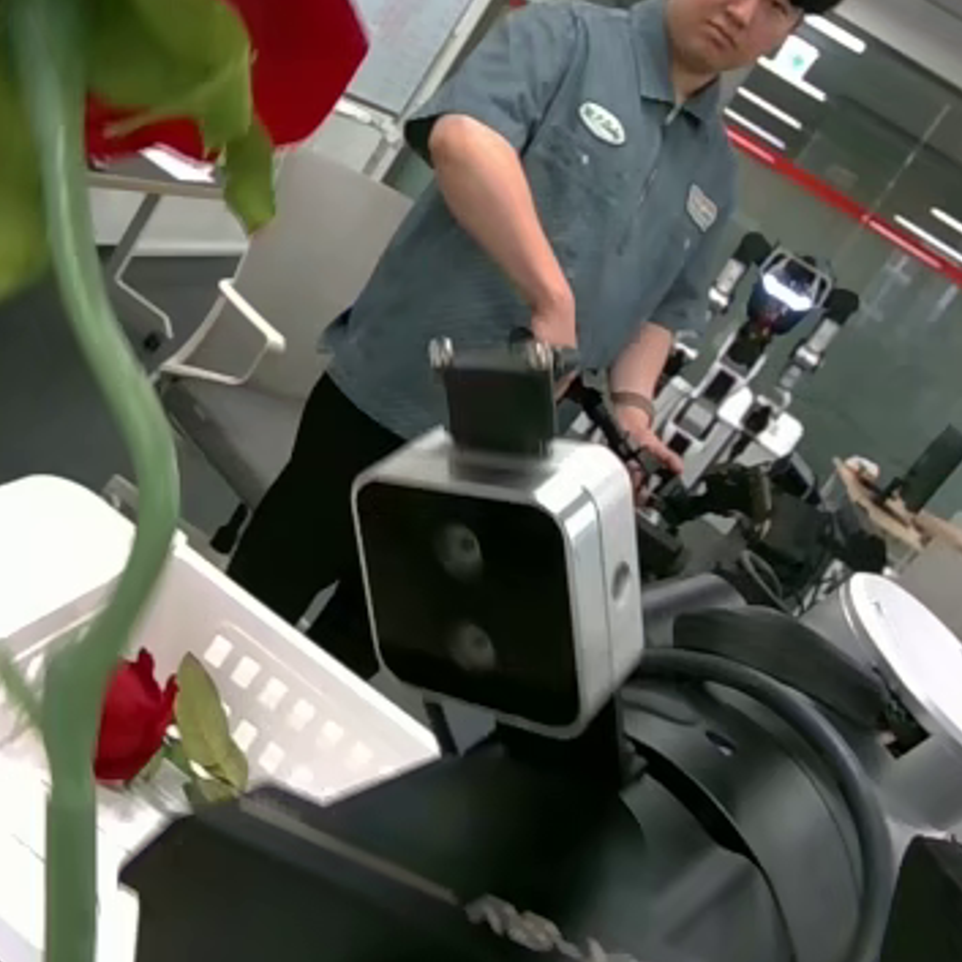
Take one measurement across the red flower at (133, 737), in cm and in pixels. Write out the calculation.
Actual size ≈ 8.1 cm
Opposite edges: (124, 784), (149, 655)
Apparent size = √((149 - 124)² + (784 - 655)²) = 131 px
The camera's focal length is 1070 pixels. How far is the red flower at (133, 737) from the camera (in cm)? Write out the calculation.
Depth = focal length · actual size / apparent size = 1070 · 8.1 / 131 = 66.2 cm
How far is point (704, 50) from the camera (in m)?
1.246
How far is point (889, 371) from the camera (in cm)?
510.4
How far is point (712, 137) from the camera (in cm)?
134.6
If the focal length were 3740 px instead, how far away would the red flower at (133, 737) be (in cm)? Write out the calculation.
Depth = focal length · actual size / apparent size = 3740 · 8.1 / 131 = 231.3 cm
